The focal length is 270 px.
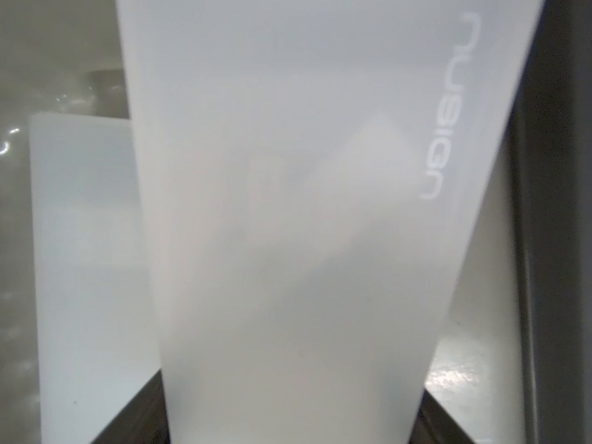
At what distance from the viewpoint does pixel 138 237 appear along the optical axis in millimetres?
91

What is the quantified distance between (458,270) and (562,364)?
3.7 centimetres

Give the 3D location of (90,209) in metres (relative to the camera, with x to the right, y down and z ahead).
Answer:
(-0.073, -0.004, 0.092)

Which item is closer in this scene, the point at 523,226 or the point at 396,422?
the point at 396,422

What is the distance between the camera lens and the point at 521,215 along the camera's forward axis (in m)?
0.10

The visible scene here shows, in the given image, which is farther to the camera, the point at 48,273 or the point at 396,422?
the point at 48,273

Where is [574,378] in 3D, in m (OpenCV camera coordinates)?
(0.082, 0.043, 0.084)

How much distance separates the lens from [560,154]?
8.0 cm

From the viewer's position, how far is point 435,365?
0.11m

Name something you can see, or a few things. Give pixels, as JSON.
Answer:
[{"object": "frosted translucent plastic pencil case", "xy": [315, 203]}]

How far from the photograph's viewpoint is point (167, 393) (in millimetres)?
75

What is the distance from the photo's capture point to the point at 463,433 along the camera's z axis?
65 mm

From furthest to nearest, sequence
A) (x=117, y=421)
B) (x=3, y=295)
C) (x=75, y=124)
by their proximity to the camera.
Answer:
(x=3, y=295)
(x=75, y=124)
(x=117, y=421)

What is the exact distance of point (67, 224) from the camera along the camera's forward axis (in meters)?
0.09

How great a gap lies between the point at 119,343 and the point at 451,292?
0.13 meters

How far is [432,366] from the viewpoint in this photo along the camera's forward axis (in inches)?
4.38

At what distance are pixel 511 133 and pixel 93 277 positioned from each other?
0.507 ft

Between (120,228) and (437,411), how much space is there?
11.0cm
